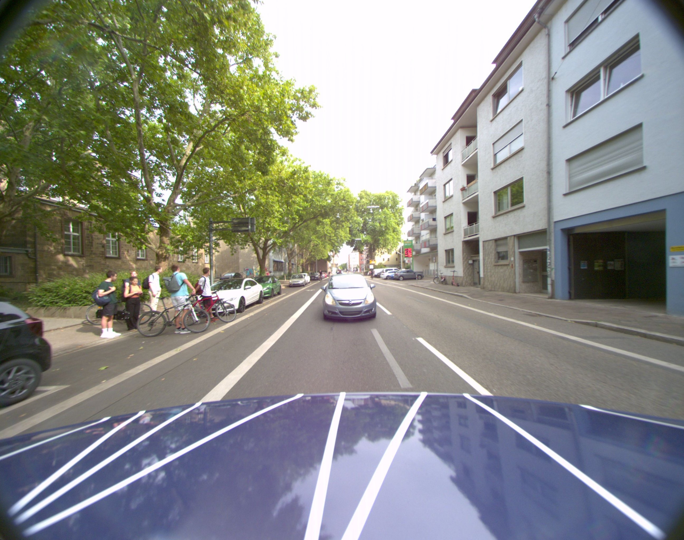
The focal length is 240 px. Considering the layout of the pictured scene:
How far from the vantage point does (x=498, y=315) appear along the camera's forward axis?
29.5 feet

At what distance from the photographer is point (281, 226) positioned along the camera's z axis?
25561 millimetres

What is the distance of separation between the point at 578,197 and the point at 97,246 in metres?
35.9

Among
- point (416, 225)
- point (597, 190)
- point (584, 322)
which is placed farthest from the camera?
point (416, 225)

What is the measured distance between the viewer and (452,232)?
19578 mm

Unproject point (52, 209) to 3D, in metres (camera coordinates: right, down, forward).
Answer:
(-23.96, -5.22, 19.78)

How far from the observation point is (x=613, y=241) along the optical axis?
990 centimetres

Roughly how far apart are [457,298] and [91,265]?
31925 mm

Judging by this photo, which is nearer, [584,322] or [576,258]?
[584,322]

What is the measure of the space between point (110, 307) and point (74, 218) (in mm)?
23841

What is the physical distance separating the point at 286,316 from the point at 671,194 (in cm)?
1214

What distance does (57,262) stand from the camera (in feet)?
66.0

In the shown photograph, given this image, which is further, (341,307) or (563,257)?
(563,257)

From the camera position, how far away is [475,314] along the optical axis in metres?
9.03

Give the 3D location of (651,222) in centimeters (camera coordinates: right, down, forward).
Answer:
(944, -152, 736)

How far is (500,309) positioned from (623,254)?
5.23 meters

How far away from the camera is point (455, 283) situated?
19.3 metres

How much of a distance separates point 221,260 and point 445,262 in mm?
40993

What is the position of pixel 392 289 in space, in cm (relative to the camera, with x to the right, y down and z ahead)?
(402, 139, 1975)

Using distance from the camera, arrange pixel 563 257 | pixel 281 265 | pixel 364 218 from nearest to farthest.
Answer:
1. pixel 563 257
2. pixel 281 265
3. pixel 364 218

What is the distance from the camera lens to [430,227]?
35405mm

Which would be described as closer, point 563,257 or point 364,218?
point 563,257

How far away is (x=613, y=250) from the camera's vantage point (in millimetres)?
9857
